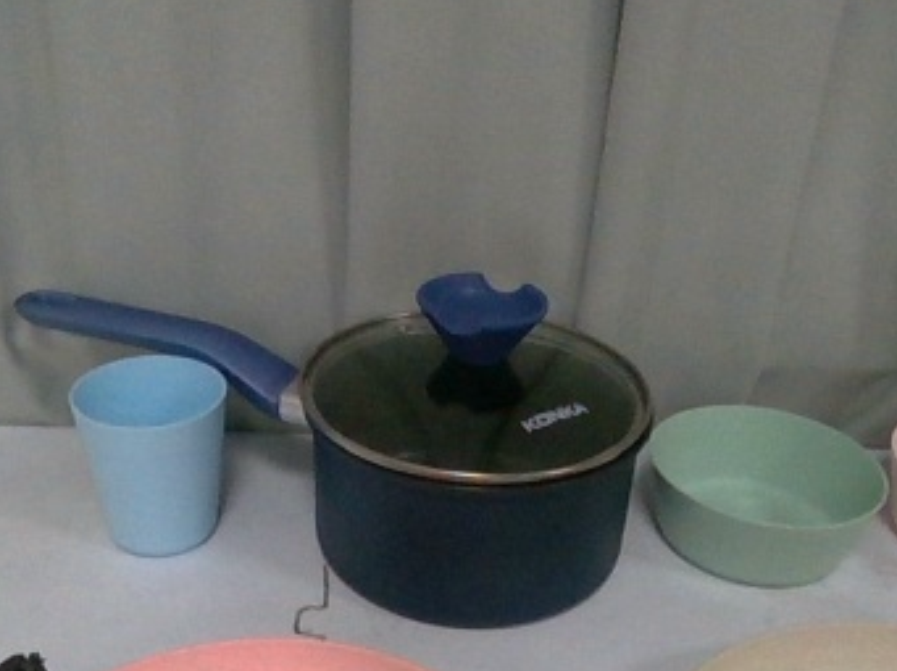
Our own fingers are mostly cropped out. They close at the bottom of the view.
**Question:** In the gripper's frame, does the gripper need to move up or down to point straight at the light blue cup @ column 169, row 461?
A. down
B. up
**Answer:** A.

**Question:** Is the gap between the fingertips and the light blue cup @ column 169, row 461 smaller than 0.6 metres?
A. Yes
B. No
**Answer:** A.

